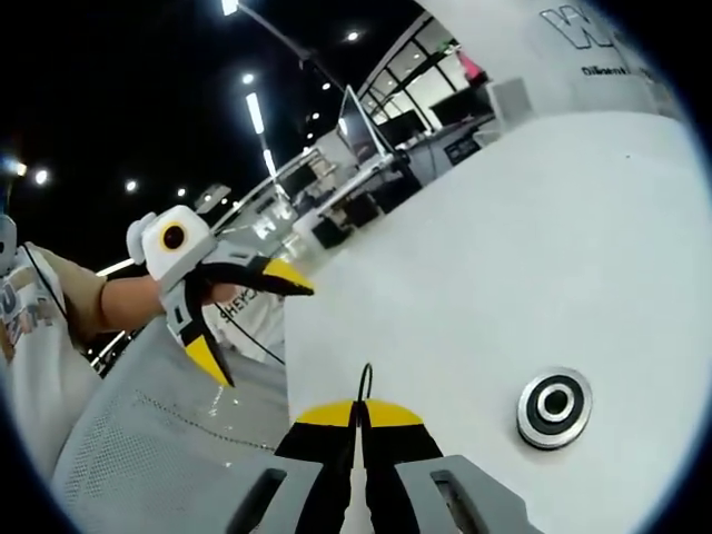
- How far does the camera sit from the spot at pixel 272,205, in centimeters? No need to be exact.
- The spot at pixel 272,205 appears at a camera distance of 441 centimeters.
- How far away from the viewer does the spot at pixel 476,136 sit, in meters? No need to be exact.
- In camera coordinates, the spot at pixel 476,136 has a depth of 1.30 meters.
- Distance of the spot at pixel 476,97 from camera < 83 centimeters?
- no
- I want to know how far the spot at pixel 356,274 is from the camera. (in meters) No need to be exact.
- From the lens, the spot at pixel 356,274 is about 0.38 meters away.
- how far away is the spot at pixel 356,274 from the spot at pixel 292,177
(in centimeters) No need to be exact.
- The spot at pixel 292,177 and the spot at pixel 356,274 sit about 348 centimeters from each other.
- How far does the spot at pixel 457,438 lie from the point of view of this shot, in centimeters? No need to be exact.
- In camera coordinates, the spot at pixel 457,438 has a depth of 10 centimeters.
